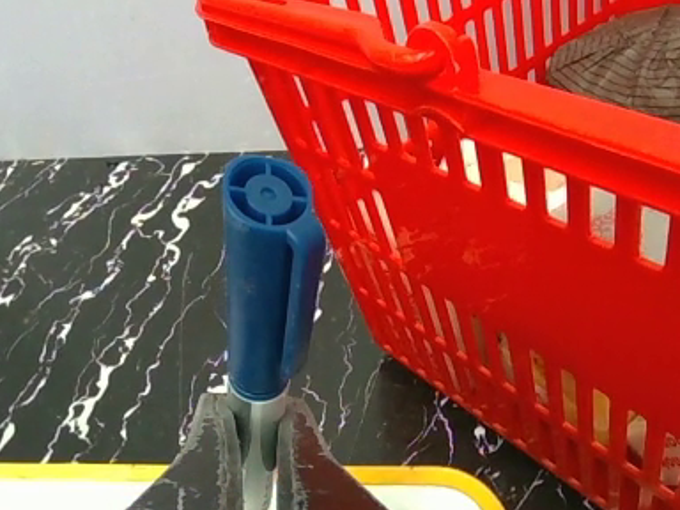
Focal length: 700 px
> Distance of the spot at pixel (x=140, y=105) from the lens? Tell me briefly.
672mm.
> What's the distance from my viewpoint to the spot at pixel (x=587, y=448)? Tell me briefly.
302mm or so.
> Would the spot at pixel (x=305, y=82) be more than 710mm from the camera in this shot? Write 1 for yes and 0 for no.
0
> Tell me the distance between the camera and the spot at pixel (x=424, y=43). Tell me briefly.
About 207mm from the camera.
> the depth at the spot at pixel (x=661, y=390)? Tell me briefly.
Depth: 236mm.
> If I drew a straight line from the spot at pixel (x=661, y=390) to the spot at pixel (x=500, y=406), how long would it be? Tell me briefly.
Roughly 120mm.
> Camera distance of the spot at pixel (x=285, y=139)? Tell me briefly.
Looks like 338mm.
